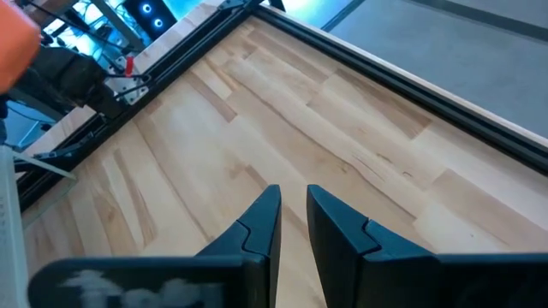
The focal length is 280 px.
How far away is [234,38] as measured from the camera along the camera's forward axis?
1.994ft

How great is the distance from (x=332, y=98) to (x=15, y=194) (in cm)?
48.7

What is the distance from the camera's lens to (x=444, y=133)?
14.12 inches

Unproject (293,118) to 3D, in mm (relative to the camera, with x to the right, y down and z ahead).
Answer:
(34, -56, 452)

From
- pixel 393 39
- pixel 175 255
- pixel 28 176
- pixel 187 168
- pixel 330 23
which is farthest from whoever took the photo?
pixel 330 23

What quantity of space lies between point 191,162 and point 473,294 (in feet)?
1.560

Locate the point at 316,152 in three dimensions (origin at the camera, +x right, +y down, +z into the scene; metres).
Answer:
(0.065, 0.000, 0.410)

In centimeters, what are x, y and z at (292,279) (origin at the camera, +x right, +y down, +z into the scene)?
(2.5, 15.4, 34.0)

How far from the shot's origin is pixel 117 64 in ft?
2.104

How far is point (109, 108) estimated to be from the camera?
0.566 m

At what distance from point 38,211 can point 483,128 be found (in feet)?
2.557

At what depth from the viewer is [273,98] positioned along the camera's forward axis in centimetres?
48.7

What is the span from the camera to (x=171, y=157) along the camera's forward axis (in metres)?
0.504

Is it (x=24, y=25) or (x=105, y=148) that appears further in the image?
(x=105, y=148)

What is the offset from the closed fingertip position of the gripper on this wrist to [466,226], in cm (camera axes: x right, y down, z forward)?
(20.3, 6.2, 19.5)

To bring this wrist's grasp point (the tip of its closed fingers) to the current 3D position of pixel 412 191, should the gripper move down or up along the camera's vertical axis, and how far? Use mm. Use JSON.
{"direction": "down", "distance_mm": 28}

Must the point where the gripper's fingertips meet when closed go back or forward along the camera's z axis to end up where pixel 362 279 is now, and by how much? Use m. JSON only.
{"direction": "back", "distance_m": 0.047}

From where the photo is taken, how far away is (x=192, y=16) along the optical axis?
27.74 inches

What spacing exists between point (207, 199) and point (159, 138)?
186 mm

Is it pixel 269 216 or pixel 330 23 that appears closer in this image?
pixel 269 216

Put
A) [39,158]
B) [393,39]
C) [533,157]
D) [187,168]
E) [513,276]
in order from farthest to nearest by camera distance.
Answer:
1. [393,39]
2. [39,158]
3. [187,168]
4. [533,157]
5. [513,276]

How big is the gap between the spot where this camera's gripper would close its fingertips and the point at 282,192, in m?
0.292

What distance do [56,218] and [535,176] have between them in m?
0.750

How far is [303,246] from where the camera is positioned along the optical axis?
1.160ft

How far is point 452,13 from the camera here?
1.467 meters

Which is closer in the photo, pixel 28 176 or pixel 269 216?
pixel 269 216

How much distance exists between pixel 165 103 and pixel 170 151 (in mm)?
126
